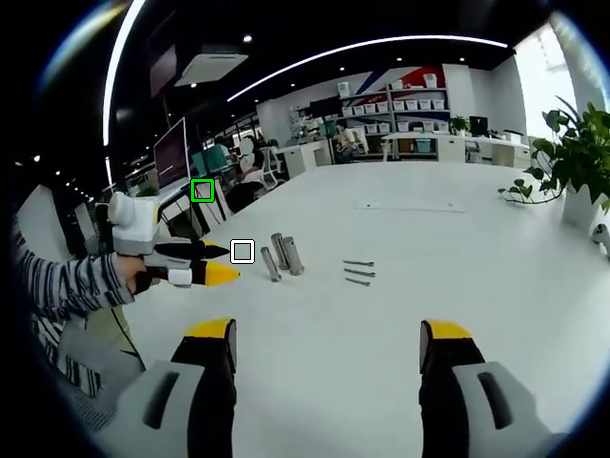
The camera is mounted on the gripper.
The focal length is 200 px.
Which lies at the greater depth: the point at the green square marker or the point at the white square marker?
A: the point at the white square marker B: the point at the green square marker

B

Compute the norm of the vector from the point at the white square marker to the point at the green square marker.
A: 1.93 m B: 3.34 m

A

